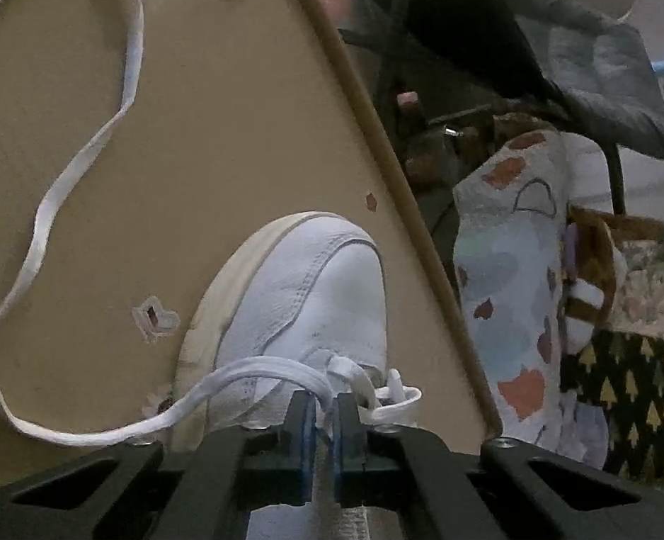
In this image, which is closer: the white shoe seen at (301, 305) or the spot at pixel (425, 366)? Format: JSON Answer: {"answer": "white shoe seen at (301, 305)"}
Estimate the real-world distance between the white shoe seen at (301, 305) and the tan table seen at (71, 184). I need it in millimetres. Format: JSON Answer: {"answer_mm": 96}
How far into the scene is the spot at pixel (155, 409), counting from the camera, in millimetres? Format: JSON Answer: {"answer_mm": 193}
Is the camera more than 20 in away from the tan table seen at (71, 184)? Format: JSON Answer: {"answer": false}
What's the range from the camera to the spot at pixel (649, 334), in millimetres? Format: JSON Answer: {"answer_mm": 1282}
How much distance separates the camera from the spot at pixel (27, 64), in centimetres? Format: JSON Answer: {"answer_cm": 16.3}
